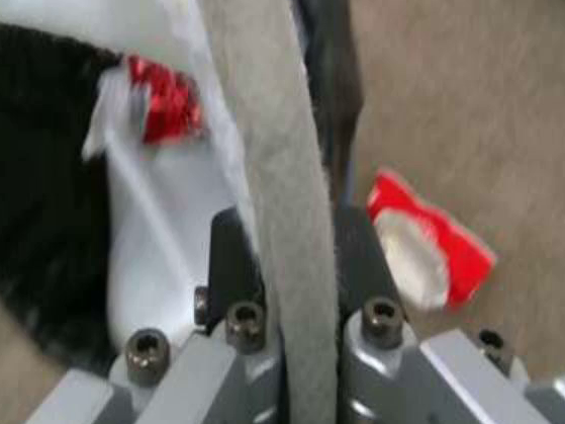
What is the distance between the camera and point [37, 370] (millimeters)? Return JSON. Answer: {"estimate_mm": 567}
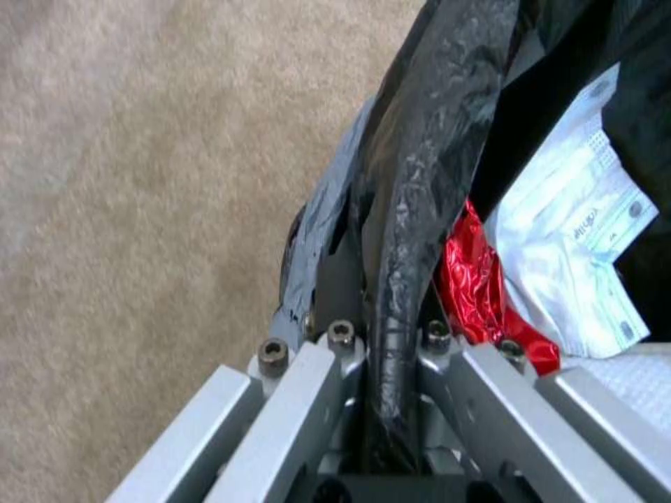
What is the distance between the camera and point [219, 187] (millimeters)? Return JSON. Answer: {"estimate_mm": 407}
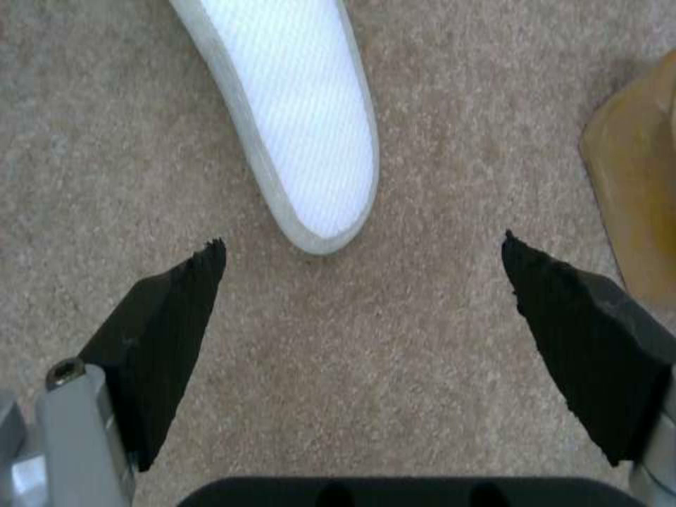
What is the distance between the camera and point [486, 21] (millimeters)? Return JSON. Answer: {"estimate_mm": 253}
